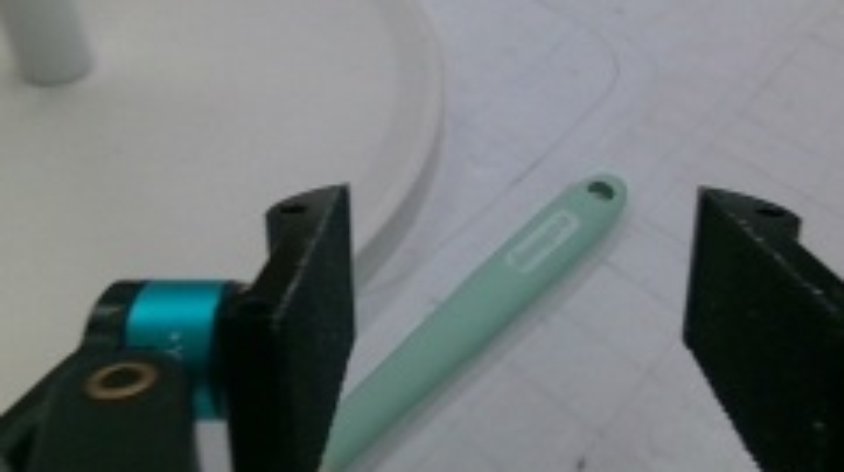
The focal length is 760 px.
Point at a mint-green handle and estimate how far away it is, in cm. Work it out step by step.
Position in the image: (534, 260)
Endpoints: (448, 300), (488, 344)
Apparent size = sqrt((488 - 448)^2 + (344 - 300)^2) = 59 px
True size: about 1.4 cm
Depth = focal length * true size / apparent size = 760 * 1.4 / 59 = 18.0 cm
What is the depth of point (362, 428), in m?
0.151
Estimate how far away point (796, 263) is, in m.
0.081
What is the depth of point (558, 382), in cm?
16.4
